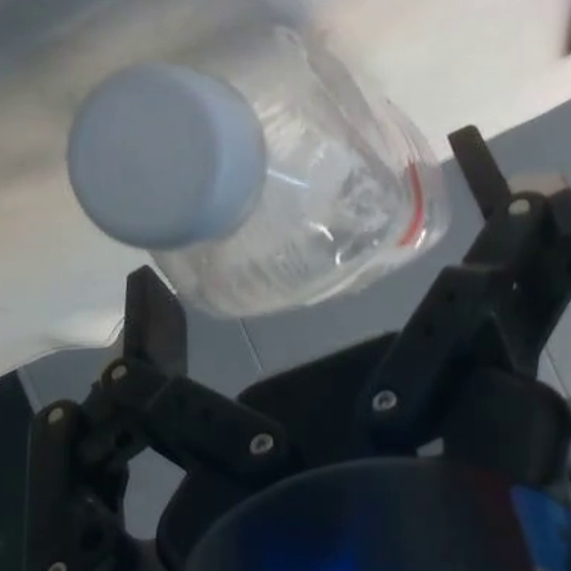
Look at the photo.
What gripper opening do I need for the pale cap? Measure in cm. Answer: about 3.5 cm
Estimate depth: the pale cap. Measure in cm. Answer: about 15.2 cm
